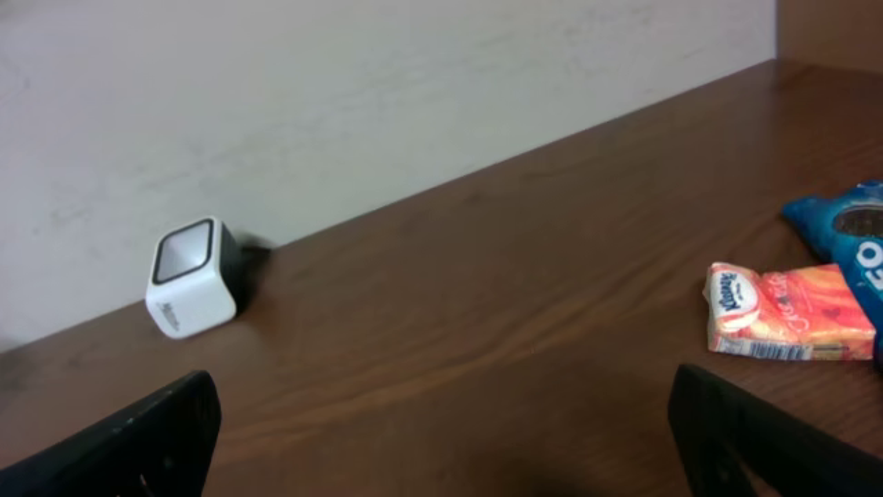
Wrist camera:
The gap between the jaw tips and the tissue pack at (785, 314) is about 9.8 in.
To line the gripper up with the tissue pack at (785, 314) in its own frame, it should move 7.7 in to the right and 2.6 in down.
